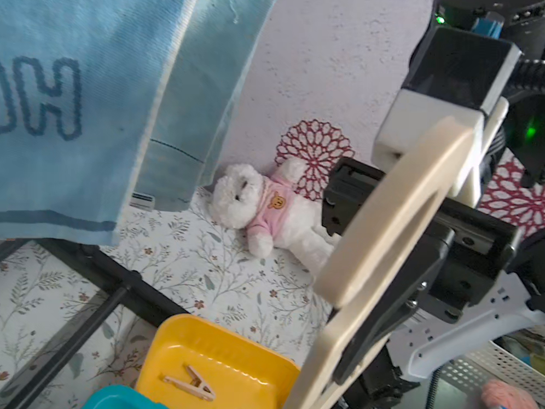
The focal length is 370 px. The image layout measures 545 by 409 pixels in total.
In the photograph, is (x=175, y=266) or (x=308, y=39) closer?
(x=175, y=266)

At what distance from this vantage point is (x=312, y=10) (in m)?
0.663

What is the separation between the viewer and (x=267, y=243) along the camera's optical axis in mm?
721

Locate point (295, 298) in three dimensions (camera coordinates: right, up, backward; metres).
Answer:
(0.043, -0.177, -0.712)

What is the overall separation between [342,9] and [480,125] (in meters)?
0.599

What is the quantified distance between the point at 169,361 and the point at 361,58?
56.6 cm

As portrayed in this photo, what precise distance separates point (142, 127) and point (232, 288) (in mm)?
449

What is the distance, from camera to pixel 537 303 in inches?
15.31

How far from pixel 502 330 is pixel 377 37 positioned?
0.469 metres

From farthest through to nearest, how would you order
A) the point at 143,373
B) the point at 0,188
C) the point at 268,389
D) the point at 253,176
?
1. the point at 253,176
2. the point at 268,389
3. the point at 143,373
4. the point at 0,188

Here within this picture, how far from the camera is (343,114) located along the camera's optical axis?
72.5 centimetres

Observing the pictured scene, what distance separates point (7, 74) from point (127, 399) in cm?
29.3

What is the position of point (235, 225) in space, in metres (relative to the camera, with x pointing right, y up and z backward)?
(-0.079, -0.044, -0.752)

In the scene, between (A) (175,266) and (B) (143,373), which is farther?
(A) (175,266)

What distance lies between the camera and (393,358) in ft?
1.673

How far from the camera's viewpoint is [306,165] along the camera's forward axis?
0.787 meters

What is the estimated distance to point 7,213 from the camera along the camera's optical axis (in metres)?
0.256

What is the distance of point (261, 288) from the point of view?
687mm

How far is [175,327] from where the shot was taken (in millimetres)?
505

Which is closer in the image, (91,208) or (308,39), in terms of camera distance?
(91,208)

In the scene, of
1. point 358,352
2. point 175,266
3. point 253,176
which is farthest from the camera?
point 253,176

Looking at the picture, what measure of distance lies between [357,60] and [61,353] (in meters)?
0.624

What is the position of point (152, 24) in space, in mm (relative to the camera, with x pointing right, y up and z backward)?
(-68, 94, -217)
